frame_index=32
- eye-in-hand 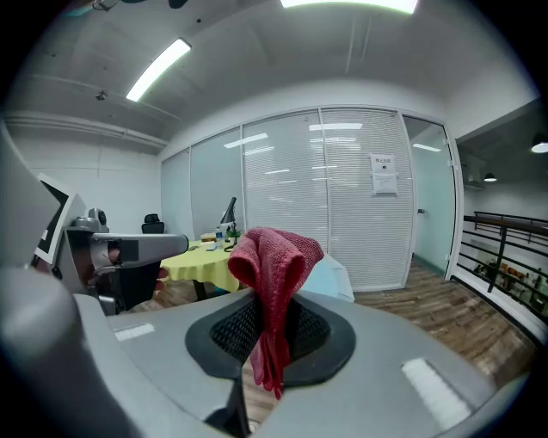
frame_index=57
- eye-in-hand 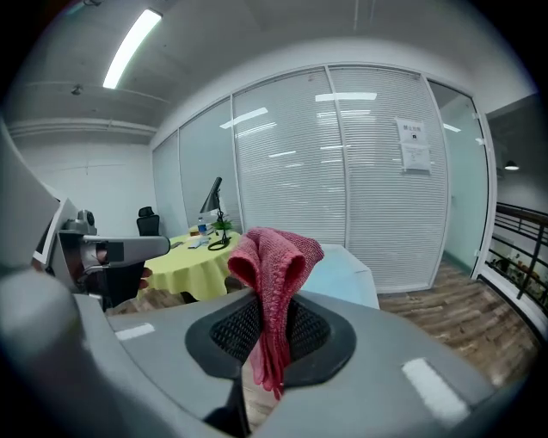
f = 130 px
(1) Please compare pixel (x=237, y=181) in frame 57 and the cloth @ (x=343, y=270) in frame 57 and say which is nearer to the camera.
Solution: The cloth @ (x=343, y=270) in frame 57 is the nearer one.
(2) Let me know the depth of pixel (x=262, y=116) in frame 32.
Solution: Maybe 6 ft.
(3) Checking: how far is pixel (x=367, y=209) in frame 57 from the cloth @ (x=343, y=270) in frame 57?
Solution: Close to 2 ft.
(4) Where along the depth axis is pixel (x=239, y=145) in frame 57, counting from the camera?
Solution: Close to 5 ft.
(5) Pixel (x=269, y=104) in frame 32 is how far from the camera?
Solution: Close to 5 ft.
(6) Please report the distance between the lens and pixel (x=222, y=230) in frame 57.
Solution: I'd say 4 ft.
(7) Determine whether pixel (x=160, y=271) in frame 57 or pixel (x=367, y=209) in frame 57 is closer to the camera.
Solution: Pixel (x=160, y=271) in frame 57 is closest.
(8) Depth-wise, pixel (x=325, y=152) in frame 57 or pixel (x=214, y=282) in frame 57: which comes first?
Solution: Pretty sure it's pixel (x=214, y=282) in frame 57.
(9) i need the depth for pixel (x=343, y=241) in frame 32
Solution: I'd say 5 ft.
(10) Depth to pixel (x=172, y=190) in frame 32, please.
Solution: Depth: 8 ft.
